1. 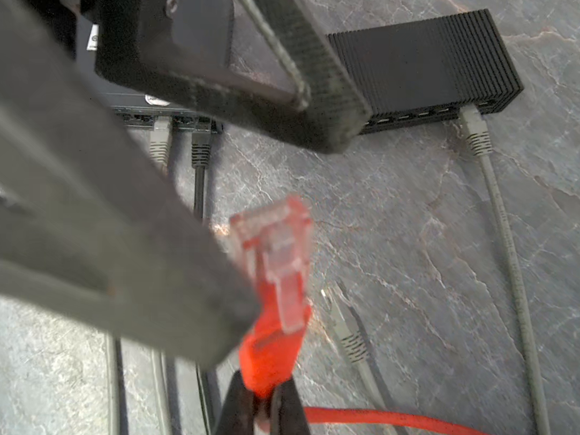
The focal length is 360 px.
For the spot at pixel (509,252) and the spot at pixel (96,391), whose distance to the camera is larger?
the spot at pixel (509,252)
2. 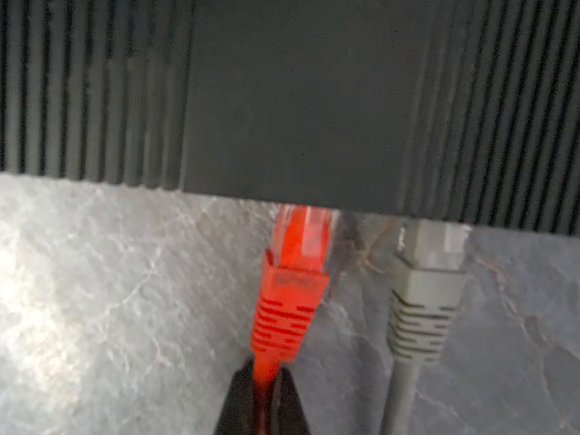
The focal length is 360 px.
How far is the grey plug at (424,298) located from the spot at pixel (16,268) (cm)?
9.5 cm
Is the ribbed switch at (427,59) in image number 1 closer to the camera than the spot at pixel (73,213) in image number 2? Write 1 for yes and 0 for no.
0
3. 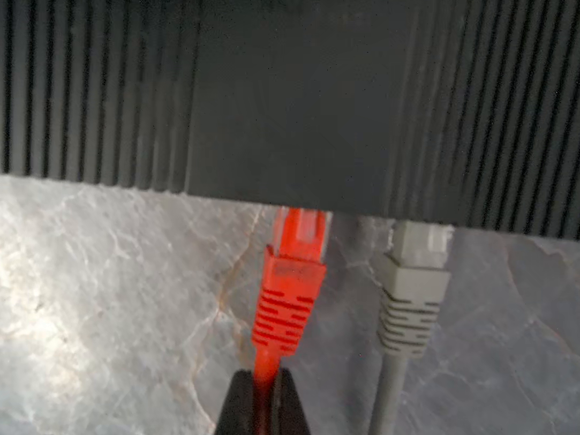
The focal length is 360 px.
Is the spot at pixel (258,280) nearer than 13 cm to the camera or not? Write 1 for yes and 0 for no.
1
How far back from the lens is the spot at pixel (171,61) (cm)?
5.8 cm
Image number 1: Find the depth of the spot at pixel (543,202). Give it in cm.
26.2 cm
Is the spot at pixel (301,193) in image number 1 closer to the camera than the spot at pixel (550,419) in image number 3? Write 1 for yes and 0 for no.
0
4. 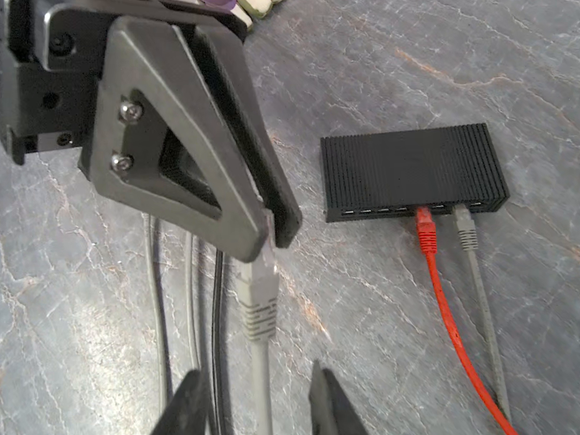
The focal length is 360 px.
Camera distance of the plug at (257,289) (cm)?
12.5 cm
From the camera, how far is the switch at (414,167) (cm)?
31.0 cm
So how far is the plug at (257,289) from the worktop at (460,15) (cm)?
40.9 cm
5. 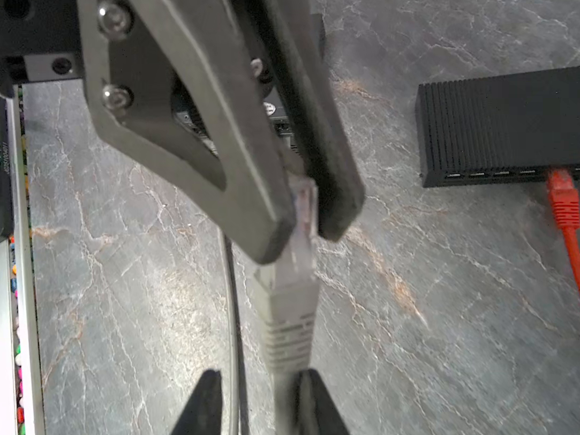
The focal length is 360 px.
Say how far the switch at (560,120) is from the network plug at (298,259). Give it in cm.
24.4 cm
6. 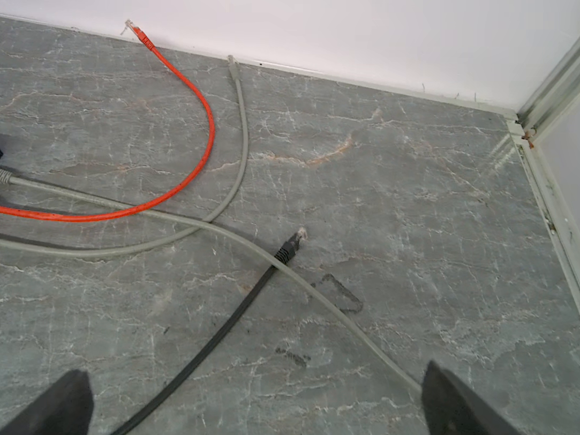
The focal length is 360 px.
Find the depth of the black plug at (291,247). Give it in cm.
33.2 cm
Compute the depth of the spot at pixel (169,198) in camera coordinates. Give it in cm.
35.3 cm
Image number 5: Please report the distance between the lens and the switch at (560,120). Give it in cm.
24.2 cm
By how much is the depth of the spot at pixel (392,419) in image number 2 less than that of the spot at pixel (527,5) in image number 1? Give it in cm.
20.0 cm
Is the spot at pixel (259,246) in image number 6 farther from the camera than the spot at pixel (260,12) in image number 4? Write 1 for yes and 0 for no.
0
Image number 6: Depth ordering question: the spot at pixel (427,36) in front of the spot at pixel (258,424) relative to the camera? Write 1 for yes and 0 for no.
0
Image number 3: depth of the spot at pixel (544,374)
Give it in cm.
12.5 cm
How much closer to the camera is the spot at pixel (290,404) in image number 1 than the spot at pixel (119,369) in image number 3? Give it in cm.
2.1 cm
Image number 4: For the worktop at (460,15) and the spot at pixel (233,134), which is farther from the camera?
the worktop at (460,15)
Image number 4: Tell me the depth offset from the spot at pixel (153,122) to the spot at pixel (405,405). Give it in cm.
14.8 cm
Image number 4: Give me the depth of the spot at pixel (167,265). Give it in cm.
31.8 cm
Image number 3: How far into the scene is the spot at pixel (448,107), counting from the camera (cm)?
6.8 cm
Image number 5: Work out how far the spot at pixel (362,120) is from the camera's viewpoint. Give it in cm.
30.1 cm
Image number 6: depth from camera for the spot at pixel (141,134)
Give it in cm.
38.8 cm
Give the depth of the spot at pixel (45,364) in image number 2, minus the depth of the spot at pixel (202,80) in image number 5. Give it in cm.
2.3 cm
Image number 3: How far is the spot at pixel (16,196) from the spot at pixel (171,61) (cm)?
5.9 cm
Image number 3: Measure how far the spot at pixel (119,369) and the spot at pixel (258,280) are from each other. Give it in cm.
4.5 cm
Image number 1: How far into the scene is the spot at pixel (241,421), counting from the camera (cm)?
7.7 cm
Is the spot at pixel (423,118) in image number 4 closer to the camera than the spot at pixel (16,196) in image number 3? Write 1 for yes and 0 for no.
0
